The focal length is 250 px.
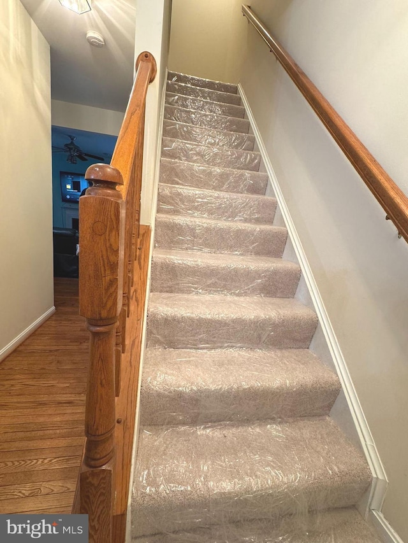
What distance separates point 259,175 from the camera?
194cm

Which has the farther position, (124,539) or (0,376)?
(0,376)

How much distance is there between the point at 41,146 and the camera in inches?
89.8

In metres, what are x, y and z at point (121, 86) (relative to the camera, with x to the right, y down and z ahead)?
(-0.89, -2.00, 2.71)

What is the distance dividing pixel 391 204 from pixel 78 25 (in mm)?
2508

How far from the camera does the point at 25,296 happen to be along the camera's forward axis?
2.21 metres

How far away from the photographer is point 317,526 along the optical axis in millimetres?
857

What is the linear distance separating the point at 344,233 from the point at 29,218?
7.94 feet

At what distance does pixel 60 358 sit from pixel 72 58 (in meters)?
2.69

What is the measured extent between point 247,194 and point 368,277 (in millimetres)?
1127

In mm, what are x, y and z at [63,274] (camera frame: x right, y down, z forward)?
(-2394, 43, 4277)

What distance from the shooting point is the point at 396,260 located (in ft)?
2.98

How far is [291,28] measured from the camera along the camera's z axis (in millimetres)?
1733

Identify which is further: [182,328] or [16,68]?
[16,68]

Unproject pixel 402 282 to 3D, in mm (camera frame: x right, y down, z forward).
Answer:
(698, 40, 883)

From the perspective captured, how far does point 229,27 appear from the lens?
3354mm

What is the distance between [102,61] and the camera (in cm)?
230

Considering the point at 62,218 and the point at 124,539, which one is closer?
the point at 124,539

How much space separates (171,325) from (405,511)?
1.01 meters

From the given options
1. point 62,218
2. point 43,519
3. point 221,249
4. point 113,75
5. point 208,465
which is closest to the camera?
point 43,519

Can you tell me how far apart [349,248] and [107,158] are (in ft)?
21.2

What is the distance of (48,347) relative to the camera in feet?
7.22

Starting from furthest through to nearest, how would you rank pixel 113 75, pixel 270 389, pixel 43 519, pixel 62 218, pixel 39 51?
pixel 62 218, pixel 113 75, pixel 39 51, pixel 270 389, pixel 43 519
